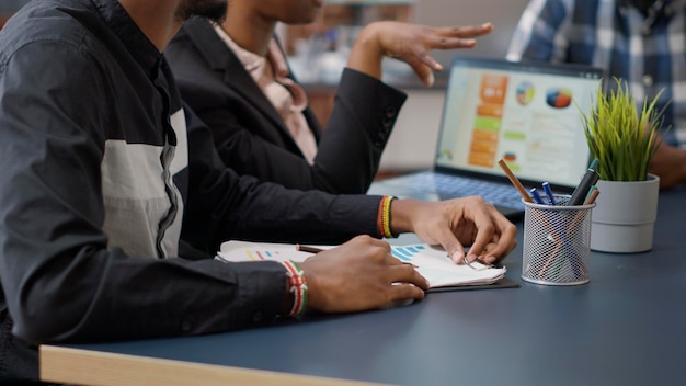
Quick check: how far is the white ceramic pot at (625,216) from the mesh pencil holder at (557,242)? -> It comes to 0.20m.
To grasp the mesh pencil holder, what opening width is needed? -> About 0.07m across.
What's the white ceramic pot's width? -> 0.11m
